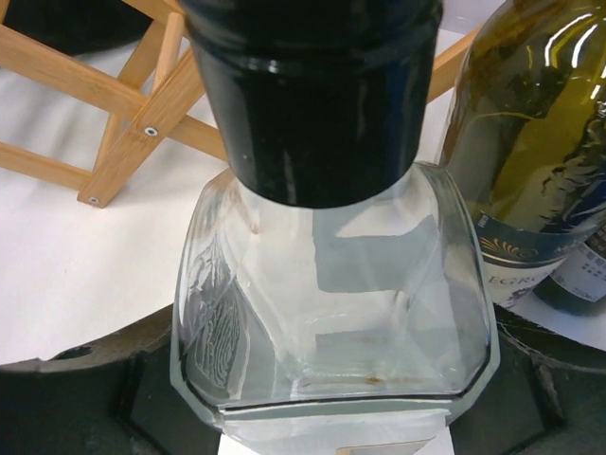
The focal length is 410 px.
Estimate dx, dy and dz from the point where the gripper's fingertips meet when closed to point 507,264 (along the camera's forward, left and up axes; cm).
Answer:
(2.0, -7.6, 0.1)

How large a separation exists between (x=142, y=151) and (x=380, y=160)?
25.2 centimetres

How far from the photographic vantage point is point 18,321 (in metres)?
0.305

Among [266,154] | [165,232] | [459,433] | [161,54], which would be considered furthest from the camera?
[165,232]

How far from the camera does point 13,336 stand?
0.299 metres

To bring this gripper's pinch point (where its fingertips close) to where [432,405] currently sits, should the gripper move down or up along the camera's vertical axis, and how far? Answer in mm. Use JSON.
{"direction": "down", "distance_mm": 17}

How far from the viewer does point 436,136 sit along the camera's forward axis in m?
0.354

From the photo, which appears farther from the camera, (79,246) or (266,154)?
(79,246)

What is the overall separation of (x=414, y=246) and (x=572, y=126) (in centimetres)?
7.0

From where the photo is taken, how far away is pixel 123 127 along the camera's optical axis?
1.225ft

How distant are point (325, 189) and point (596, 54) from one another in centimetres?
9.0

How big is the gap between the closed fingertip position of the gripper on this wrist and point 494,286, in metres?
0.089

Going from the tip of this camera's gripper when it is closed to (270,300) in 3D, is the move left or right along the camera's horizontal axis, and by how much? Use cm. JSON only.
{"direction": "left", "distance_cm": 1.8}

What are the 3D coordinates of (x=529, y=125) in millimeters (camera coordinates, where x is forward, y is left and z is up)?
(119, -70, 31)

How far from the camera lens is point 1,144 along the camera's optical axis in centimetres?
30.2

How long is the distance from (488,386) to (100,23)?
1.570ft

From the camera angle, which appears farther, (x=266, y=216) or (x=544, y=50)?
(x=544, y=50)

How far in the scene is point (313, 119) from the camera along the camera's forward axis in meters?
0.062

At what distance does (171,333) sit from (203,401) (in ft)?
0.053

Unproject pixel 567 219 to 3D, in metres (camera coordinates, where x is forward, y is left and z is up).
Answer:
(0.138, -0.095, 0.003)

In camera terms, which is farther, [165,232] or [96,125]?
[96,125]

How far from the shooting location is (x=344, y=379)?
75 mm

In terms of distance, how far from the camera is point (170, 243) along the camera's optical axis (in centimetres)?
32.5

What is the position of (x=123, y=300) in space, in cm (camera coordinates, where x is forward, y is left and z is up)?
(30.5, 12.8, -5.2)

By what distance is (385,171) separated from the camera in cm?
7.4

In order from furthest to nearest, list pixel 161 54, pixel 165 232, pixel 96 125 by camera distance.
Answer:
pixel 96 125, pixel 165 232, pixel 161 54
